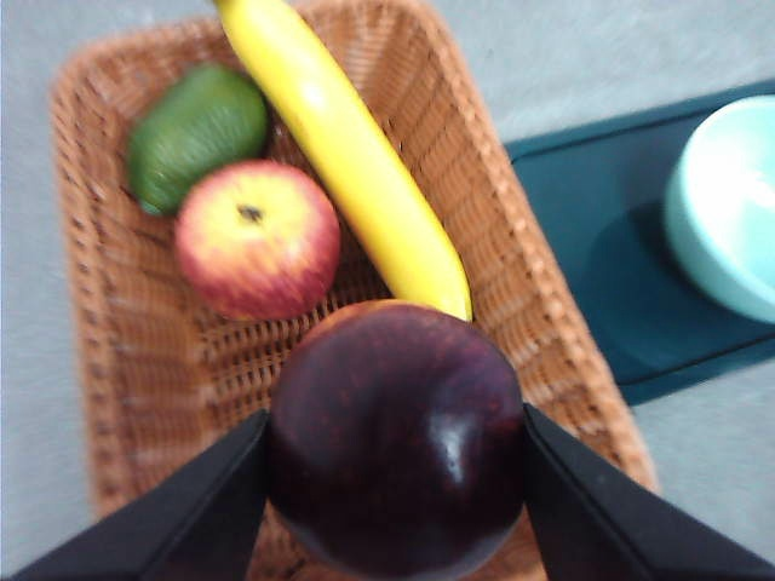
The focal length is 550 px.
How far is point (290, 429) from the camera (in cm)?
10.7
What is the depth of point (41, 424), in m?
0.263
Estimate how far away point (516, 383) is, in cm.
11.9
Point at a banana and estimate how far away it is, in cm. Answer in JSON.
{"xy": [372, 188], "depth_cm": 25.9}
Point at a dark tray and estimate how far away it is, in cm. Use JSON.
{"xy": [593, 178], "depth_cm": 32.8}
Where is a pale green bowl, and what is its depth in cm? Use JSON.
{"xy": [719, 206], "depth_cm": 31.9}
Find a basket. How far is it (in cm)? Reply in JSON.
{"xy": [173, 374], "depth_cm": 24.5}
